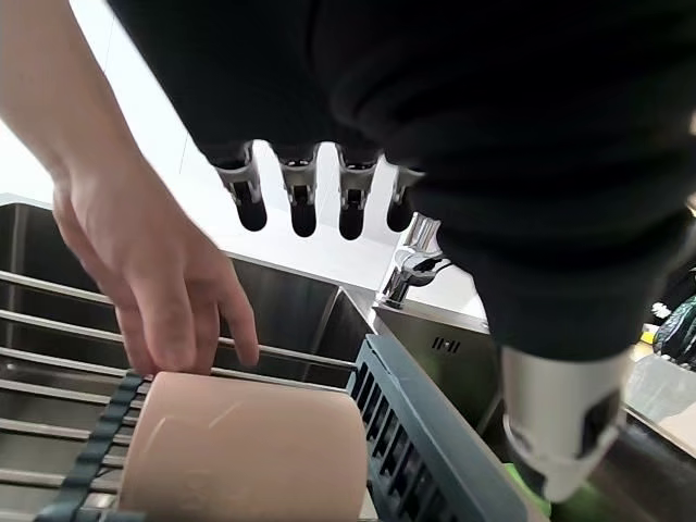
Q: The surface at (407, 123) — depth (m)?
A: 0.077
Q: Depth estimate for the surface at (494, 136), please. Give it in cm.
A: 7.0
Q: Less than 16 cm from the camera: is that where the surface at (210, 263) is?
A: no
